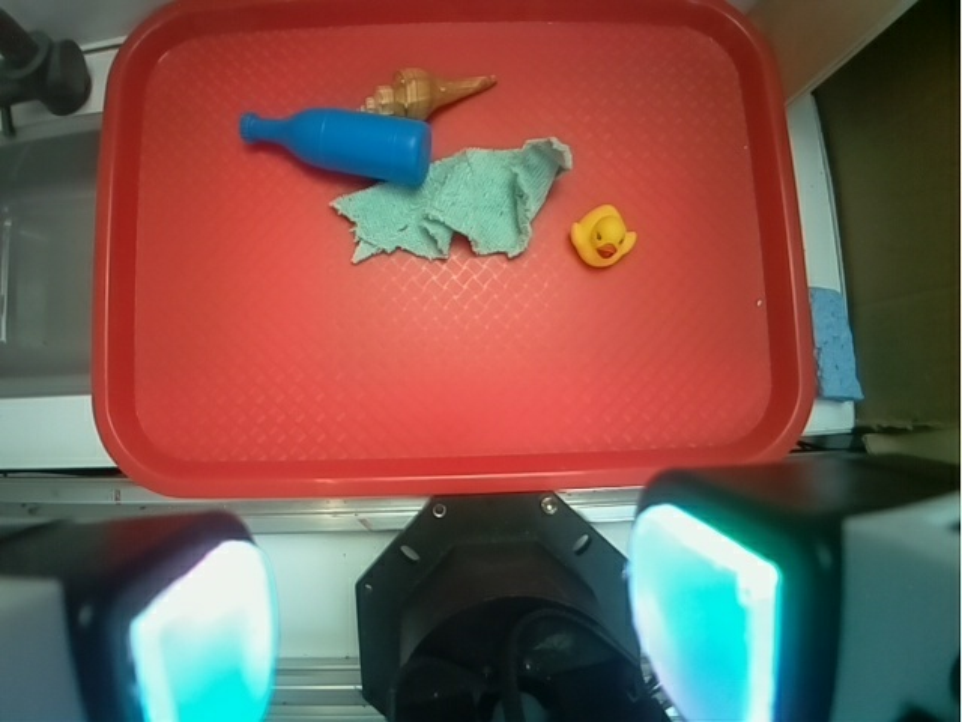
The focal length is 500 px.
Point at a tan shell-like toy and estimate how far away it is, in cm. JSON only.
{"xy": [420, 92], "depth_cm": 26.9}
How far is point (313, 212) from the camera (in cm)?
28.7
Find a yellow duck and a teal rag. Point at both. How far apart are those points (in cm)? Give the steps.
Yellow duck: pixel (602, 238), depth ≈ 27.6 cm
Teal rag: pixel (459, 205), depth ≈ 27.8 cm
Offset across the image ≈ 8.2 cm
Depth offset = 27.8 - 27.6 = 0.2 cm
Distance = √(offset across the image² + depth offset²) = √(8.2² + 0.2²) = 8.2 cm
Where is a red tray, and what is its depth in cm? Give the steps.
Pixel: (450, 438)
Edges: (96, 248), (801, 248)
Span in the image = 801 - 96 = 705 px
True span ≈ 41.1 cm
Distance from the camera = focal length · true span / span in the image = 500 · 41.1 / 705 = 29.1 cm
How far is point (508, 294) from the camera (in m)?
0.286
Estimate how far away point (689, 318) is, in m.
0.287
